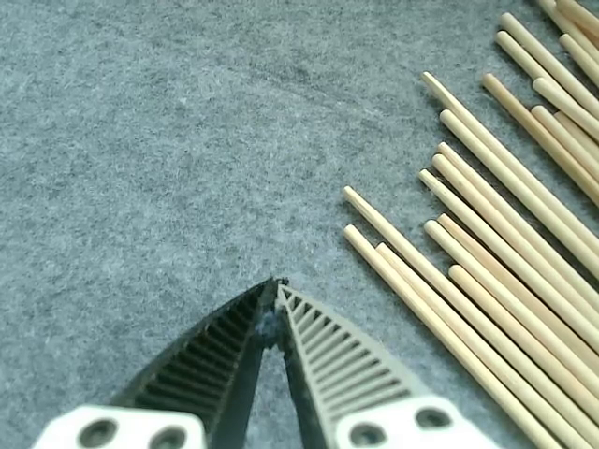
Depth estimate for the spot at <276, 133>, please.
Roughly 19.2 centimeters from the viewpoint.

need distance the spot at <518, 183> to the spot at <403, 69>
It comes to 7.5 centimeters.

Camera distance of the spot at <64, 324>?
16.4 centimeters, roughly.

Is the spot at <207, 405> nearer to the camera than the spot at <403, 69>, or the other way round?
The spot at <207, 405>.

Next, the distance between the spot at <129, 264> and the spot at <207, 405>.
Best guess: 10.5 centimeters.

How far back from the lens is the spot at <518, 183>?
I'd estimate 16.8 centimeters.

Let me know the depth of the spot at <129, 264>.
17.2 centimeters or so.

